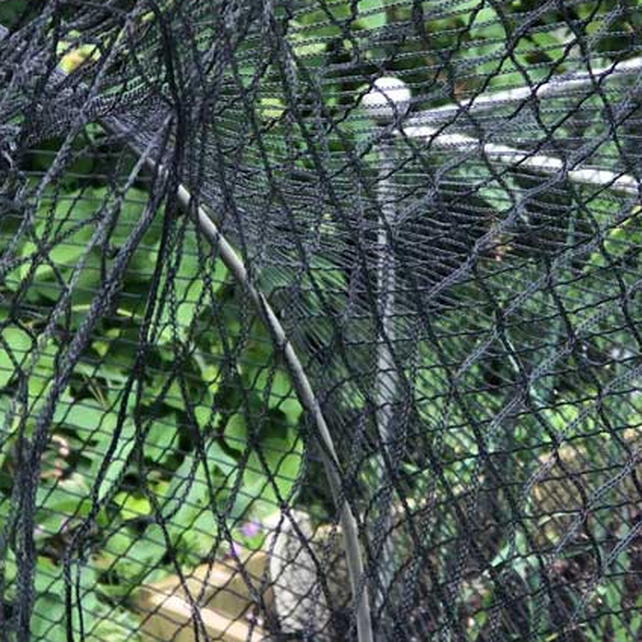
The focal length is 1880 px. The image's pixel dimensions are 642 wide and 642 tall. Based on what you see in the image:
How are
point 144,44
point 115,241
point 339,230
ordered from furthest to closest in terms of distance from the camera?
point 115,241, point 339,230, point 144,44

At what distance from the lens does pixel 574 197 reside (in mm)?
1900

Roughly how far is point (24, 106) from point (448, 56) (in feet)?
1.01

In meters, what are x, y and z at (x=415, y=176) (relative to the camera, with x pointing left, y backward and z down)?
(-0.09, -1.69, -0.13)

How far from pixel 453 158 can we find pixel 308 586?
45.0 inches

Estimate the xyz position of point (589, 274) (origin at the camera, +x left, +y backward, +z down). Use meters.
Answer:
(-0.21, -1.49, -0.04)

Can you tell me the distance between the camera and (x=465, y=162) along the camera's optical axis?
156cm

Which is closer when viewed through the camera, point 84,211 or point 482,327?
point 482,327

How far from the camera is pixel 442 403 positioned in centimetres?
183

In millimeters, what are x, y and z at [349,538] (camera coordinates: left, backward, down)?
(-29, -1944, 221)

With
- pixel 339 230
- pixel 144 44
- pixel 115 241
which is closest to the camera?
pixel 144 44

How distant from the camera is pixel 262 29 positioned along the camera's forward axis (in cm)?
126

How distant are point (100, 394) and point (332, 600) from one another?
1.18 ft

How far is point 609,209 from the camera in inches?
79.3

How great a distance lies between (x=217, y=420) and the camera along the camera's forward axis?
8.15 ft

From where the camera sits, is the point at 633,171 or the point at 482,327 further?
the point at 482,327

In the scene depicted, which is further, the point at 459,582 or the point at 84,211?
the point at 84,211

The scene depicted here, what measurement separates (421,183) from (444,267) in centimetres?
12

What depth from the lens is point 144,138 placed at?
165 centimetres

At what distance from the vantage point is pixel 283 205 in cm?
144

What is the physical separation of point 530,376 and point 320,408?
48cm

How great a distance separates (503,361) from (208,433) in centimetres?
39

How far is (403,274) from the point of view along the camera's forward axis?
5.18ft
